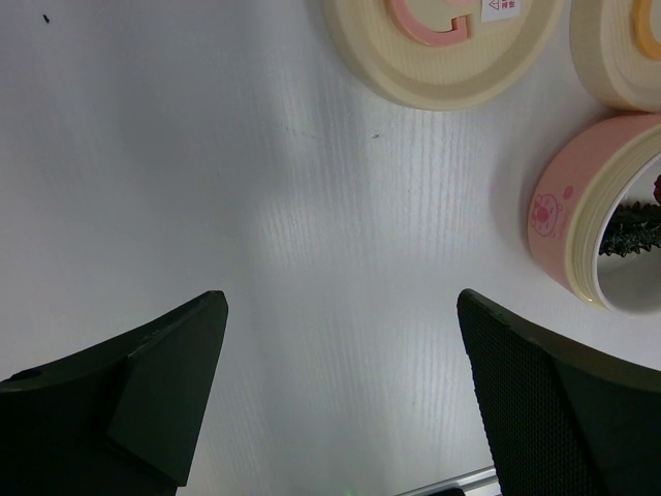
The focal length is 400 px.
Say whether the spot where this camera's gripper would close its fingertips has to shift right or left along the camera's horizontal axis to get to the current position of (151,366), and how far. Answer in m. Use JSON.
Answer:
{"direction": "left", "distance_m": 0.044}

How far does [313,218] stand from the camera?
22.3 centimetres

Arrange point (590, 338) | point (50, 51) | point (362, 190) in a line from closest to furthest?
point (50, 51) < point (362, 190) < point (590, 338)

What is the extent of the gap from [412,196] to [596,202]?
94 mm

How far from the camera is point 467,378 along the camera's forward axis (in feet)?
0.993

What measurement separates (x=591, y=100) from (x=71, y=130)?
0.905ft

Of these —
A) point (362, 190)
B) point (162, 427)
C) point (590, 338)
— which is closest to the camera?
point (162, 427)

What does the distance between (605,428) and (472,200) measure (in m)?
0.190

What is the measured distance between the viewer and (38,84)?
169mm

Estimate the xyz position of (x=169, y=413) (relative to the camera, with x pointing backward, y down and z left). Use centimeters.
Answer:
(-10.2, 4.2, 4.2)

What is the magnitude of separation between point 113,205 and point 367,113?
0.441ft

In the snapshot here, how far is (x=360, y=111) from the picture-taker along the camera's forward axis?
206 millimetres

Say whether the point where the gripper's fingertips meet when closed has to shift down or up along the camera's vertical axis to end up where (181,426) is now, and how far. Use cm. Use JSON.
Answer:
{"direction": "down", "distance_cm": 2.9}

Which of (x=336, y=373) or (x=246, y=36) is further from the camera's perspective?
(x=336, y=373)

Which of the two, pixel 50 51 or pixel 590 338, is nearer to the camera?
pixel 50 51

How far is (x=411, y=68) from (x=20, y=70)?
0.557ft

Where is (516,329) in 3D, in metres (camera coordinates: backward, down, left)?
(-0.103, 0.021, -0.046)

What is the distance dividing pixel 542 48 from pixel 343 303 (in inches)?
6.81

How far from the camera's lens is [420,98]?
194mm

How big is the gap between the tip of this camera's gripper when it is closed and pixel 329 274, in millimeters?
90

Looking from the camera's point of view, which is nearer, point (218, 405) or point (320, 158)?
point (320, 158)

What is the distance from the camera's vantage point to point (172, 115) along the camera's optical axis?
0.611ft

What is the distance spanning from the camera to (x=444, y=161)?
0.748 feet

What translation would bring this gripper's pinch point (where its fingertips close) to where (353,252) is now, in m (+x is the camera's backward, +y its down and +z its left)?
(-0.088, -0.017, -0.010)

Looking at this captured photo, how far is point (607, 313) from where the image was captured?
1.022ft

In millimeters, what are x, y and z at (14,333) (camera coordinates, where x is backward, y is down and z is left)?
(-209, 44, 168)

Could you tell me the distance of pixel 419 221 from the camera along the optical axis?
0.239 meters
